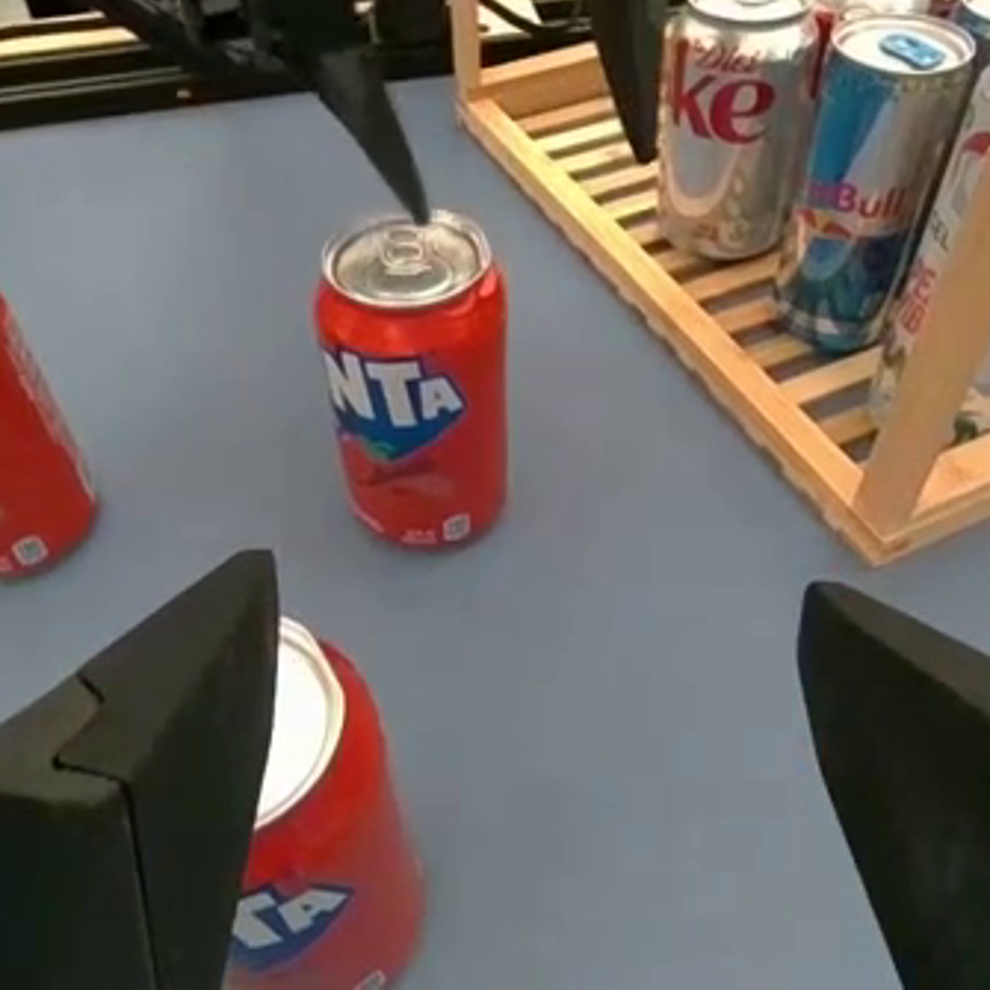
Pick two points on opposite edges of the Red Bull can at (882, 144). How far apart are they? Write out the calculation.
Physical span ≈ 13.9 cm
Endpoints: (836, 350), (911, 16)
Span in pixels = √((911 − 836)² + (350 − 16)²) = 342 px
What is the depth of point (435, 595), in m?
0.36
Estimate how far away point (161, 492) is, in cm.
40.6
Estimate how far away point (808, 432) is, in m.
0.39
